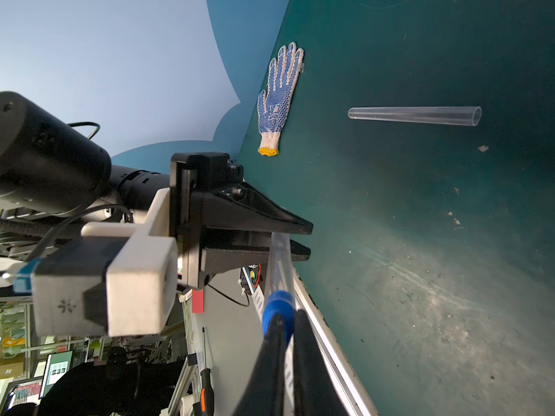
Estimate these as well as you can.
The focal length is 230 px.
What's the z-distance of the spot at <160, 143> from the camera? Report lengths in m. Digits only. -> 0.580
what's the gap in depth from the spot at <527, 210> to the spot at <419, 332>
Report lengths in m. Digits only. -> 0.056
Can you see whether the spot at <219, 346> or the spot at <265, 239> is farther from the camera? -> spot at <219, 346>
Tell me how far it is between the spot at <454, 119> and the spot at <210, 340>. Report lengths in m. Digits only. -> 0.699
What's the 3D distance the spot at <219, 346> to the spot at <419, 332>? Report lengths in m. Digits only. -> 0.517
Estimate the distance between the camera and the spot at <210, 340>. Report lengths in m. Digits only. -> 0.658
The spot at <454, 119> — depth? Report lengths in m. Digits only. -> 0.212
